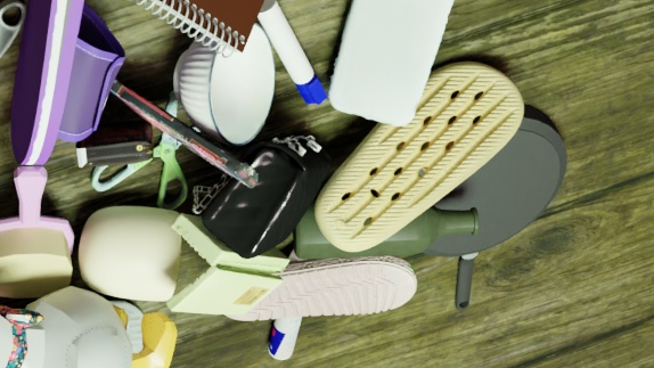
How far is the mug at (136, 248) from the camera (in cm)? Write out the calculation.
Opposite edges: (78, 253), (181, 253)
Actual size across the line of sight ≈ 10.9 cm
Size in pixels = 181 - 78 = 103 px
Focal length ≈ 1050 px
Distance from the camera = focal length * actual size / size in pixels = 1050 * 10.9 / 103 = 111.1 cm
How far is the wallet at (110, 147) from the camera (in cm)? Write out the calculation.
Opposite edges: (76, 150), (153, 140)
Actual size across the line of sight ≈ 7.2 cm
Size in pixels = sqrt((153 - 76)^2 + (150 - 140)^2) = 78 px
Distance from the camera = focal length * actual size / size in pixels = 1050 * 7.2 / 78 = 96.9 cm
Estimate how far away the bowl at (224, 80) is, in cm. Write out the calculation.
Opposite edges: (253, 25), (253, 139)
Actual size across the line of sight ≈ 10.8 cm
Size in pixels = 139 - 25 = 114 px
Distance from the camera = focal length * actual size / size in pixels = 1050 * 10.8 / 114 = 99.5 cm
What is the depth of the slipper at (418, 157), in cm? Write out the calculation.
Opposite edges: (328, 241), (506, 75)
Actual size across the line of sight ≈ 26.3 cm
Size in pixels = sqrt((506 - 328)^2 + (241 - 75)^2) = 243 px
Distance from the camera = focal length * actual size / size in pixels = 1050 * 26.3 / 243 = 113.6 cm
